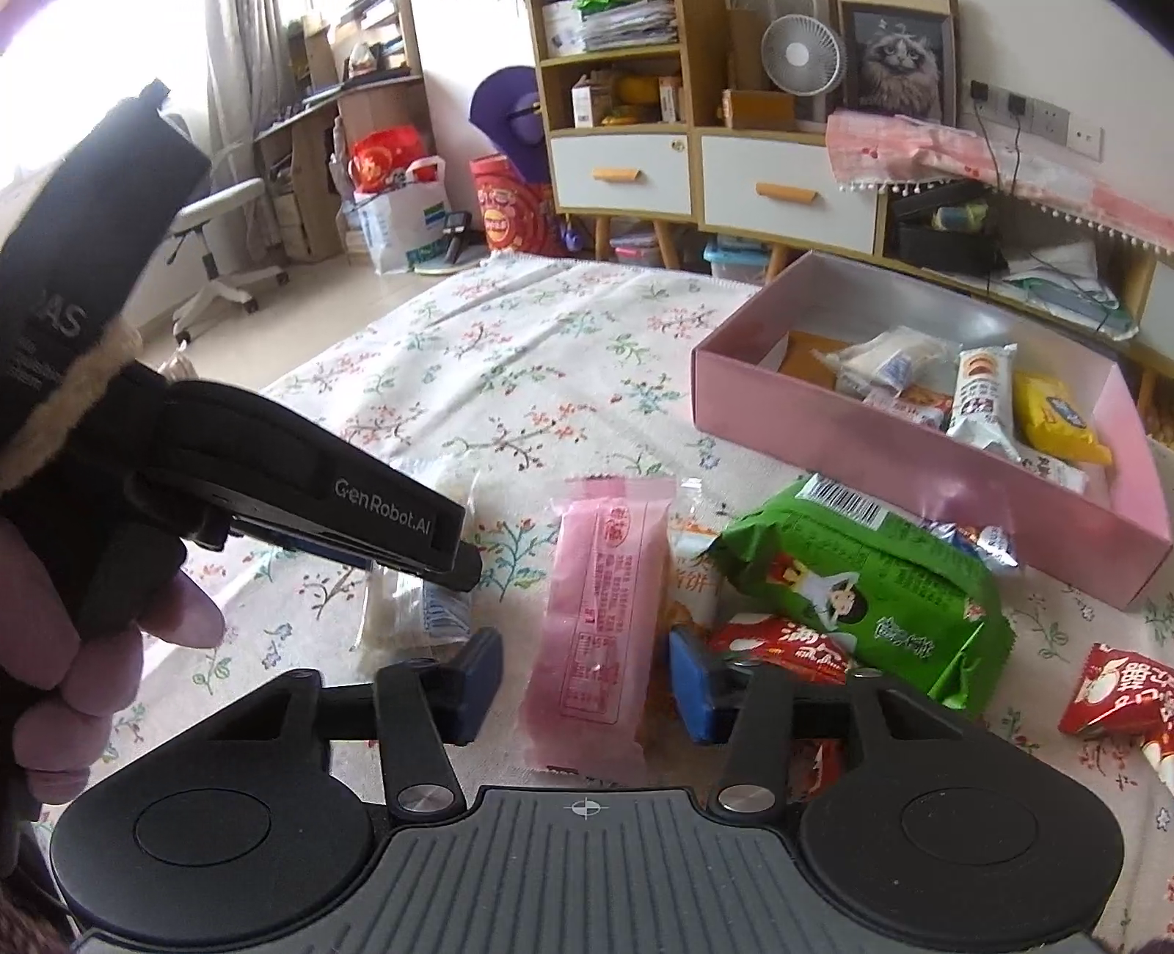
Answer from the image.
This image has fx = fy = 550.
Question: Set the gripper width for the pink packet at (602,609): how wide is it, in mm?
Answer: 29 mm

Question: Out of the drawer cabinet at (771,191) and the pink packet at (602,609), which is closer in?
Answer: the pink packet

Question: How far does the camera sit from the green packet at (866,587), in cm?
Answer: 15.1 cm

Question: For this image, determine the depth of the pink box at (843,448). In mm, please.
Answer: 227 mm

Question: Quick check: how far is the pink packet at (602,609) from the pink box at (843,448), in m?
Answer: 0.152 m

